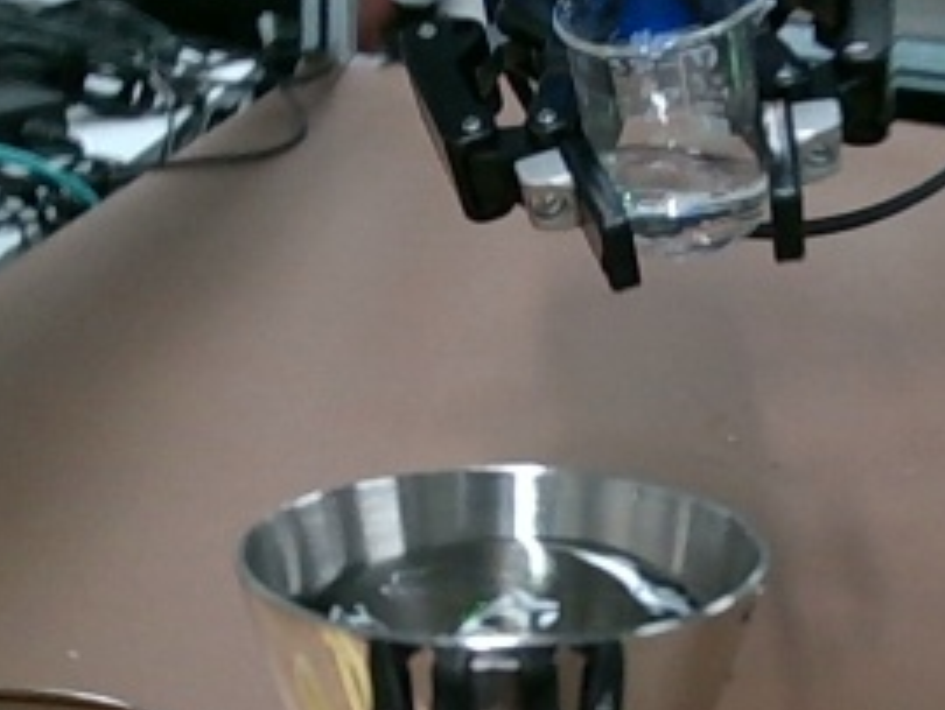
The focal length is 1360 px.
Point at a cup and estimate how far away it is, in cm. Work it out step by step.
Location: (652, 22)
Endpoints: (577, 99), (756, 102)
Size in the image = sqrt((756 - 577)^2 + (102 - 99)^2) = 179 px
Physical size: about 4.4 cm
Depth = focal length * physical size / size in the image = 1360 * 4.4 / 179 = 33.4 cm
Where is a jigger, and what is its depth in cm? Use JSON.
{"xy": [498, 648], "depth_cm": 10.5}
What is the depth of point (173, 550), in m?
0.470
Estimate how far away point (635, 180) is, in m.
0.339
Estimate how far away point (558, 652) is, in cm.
10.5
